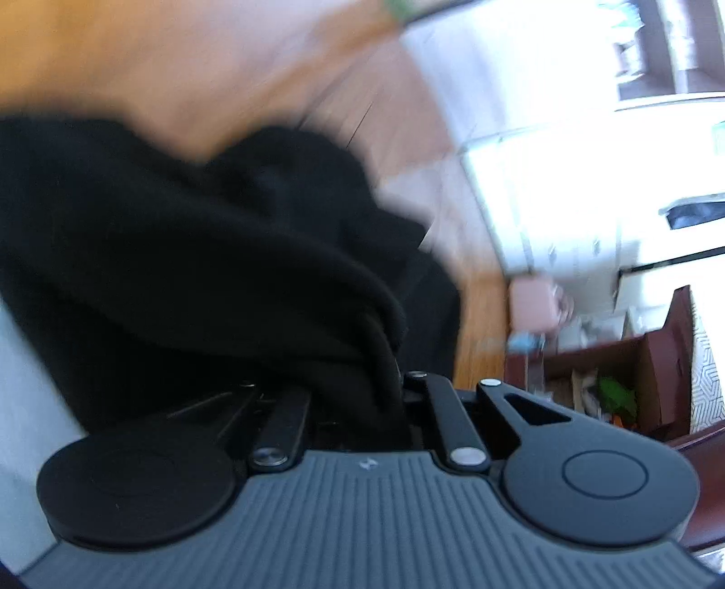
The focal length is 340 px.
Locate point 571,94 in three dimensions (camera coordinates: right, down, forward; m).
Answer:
(0.681, -0.668, 0.822)

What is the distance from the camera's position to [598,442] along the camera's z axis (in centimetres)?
5.9

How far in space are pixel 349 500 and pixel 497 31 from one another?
116.8 cm

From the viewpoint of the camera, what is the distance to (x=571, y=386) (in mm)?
1129

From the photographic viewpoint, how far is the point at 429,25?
78.7cm

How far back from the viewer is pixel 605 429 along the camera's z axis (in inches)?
2.48

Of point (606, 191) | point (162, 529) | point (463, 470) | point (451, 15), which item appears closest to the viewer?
point (162, 529)

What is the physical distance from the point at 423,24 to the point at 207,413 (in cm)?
114.5

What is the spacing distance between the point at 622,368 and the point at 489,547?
4.750 ft

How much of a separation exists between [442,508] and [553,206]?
1.40 metres

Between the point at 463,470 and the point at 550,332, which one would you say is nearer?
the point at 463,470

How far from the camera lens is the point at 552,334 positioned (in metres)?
1.22

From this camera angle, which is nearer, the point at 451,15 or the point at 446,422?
the point at 446,422

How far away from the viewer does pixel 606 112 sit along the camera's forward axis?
2.685 feet

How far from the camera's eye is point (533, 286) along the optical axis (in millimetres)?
1379

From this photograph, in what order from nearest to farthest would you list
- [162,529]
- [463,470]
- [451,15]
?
1. [162,529]
2. [463,470]
3. [451,15]

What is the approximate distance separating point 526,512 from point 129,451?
0.268ft

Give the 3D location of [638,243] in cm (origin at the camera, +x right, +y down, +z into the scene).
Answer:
(123.1, -23.5, 115.3)

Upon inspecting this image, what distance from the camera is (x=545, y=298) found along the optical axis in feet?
4.31

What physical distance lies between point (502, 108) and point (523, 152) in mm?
182

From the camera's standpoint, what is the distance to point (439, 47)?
83.7cm

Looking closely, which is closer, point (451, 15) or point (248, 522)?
point (248, 522)

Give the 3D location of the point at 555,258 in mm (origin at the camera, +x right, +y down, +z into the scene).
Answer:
(856, -170, 1361)
